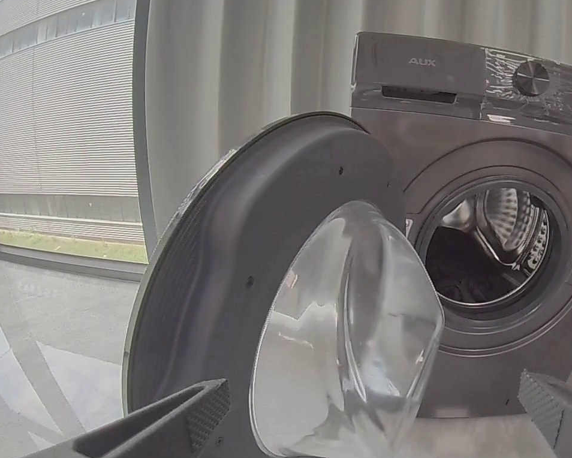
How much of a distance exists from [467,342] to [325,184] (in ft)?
1.764

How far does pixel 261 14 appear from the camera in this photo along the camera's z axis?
2.596ft

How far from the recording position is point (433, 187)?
483 millimetres

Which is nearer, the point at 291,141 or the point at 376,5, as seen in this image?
the point at 291,141

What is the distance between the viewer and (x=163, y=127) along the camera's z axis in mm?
946

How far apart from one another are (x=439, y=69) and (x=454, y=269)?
20.71 inches

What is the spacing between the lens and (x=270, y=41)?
81.1cm

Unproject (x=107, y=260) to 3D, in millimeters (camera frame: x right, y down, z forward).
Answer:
(-896, 153, 1503)

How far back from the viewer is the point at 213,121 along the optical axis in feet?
2.930

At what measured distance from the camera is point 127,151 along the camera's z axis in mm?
1243

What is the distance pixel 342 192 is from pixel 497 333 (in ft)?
1.749

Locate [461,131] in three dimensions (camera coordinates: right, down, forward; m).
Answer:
(0.276, -0.160, 0.431)

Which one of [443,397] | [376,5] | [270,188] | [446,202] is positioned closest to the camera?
[270,188]

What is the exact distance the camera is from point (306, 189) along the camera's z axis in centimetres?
23.3

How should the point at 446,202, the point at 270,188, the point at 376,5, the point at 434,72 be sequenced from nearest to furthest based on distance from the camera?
the point at 270,188 → the point at 434,72 → the point at 446,202 → the point at 376,5

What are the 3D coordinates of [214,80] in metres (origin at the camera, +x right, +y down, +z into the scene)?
(-0.218, -0.417, 0.853)

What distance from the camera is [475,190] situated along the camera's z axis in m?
0.459

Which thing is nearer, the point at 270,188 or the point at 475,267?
the point at 270,188

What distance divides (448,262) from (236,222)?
745 millimetres

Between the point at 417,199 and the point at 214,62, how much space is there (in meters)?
0.696

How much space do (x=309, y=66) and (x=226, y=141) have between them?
0.322m

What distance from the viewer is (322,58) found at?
2.641 feet

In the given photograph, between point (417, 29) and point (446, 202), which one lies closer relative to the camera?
point (446, 202)
